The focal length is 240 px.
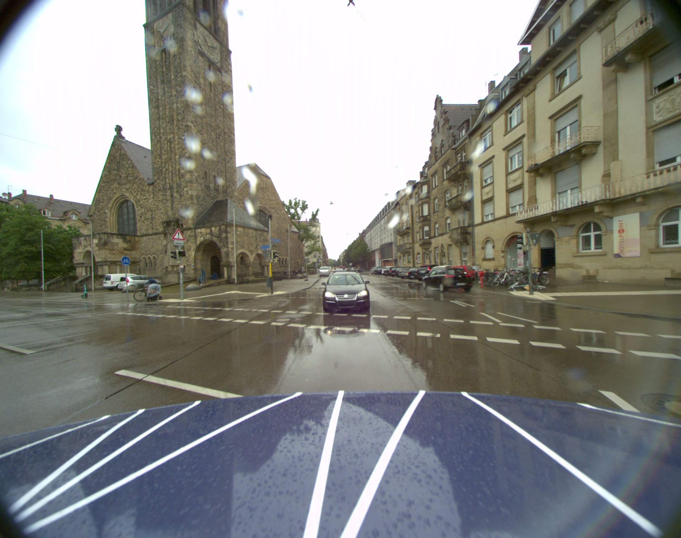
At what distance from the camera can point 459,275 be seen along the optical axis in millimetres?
14213

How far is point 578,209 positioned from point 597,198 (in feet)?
3.00

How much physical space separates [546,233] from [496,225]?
505 cm

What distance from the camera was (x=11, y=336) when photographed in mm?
7144

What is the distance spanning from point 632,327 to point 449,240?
20.4m

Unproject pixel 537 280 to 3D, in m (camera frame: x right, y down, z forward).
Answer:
(11.22, 0.51, 13.68)

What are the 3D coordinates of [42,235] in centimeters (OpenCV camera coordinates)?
(-4216, -507, 3365)

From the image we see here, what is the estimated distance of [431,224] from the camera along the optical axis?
36.8 metres

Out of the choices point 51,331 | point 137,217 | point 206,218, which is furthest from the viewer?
point 137,217

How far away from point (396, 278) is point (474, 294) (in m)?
20.4

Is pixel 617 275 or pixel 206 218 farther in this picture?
pixel 206 218

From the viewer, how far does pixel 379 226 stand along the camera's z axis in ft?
251

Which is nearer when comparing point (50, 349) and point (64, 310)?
point (50, 349)

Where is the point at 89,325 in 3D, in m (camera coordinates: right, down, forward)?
(-9.05, 1.92, 8.60)

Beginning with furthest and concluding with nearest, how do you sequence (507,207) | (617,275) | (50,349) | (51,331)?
(507,207) > (617,275) > (51,331) > (50,349)

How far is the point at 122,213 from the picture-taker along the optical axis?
113 ft

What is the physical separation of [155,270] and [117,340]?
30.5 metres

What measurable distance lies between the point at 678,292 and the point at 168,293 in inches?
1222

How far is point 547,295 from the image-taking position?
1173 cm

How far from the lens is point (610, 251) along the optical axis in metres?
13.3

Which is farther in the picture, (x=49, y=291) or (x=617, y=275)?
(x=49, y=291)

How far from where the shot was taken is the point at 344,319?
8058mm

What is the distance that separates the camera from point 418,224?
42451mm
